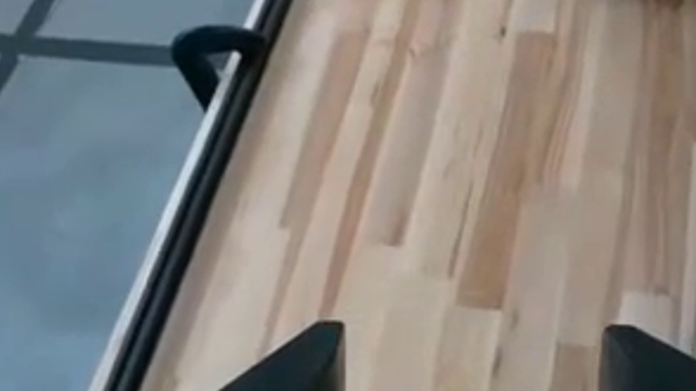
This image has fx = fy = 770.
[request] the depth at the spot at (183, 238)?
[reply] 69 cm.
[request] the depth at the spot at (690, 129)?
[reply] 63 cm.
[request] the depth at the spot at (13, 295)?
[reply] 181 cm.
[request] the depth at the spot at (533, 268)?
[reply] 60 cm.
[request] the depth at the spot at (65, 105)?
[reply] 212 cm.
